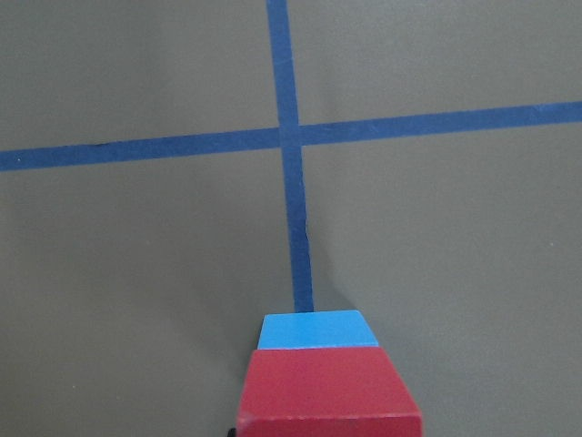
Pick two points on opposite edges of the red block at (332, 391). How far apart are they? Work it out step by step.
Actual span ≈ 5.1 cm
Opposite edges: (243, 391), (407, 391)
Span in pixels = 407 − 243 = 164 px
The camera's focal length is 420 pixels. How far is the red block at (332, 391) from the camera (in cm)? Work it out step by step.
Depth = focal length × actual span / span in pixels = 420 × 5.1 / 164 = 13.1 cm
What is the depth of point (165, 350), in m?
0.218
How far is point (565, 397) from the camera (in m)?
0.218
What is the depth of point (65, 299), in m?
0.216
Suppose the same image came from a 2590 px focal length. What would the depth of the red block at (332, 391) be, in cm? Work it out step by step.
Depth = focal length × actual span / span in pixels = 2590 × 5.1 / 164 = 80.5 cm
